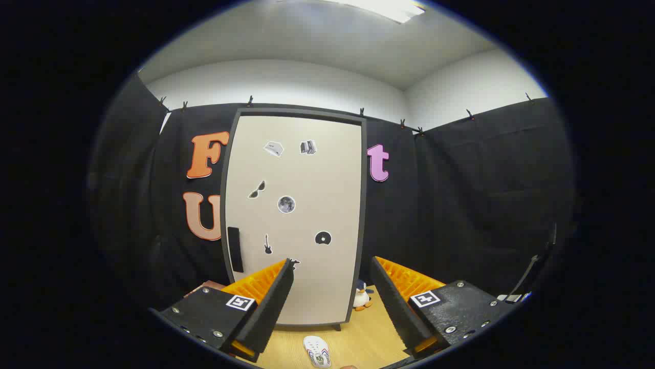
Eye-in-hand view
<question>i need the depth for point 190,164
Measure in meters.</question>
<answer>0.729 m</answer>
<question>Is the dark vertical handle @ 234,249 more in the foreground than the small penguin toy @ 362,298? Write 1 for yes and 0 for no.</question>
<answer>1</answer>
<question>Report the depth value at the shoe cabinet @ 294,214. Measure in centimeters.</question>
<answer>39.7 cm</answer>
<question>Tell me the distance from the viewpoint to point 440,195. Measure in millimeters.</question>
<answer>998 mm</answer>
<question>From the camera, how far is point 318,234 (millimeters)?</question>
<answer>407 mm</answer>
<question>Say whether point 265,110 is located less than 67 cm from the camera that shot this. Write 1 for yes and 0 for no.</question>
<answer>1</answer>
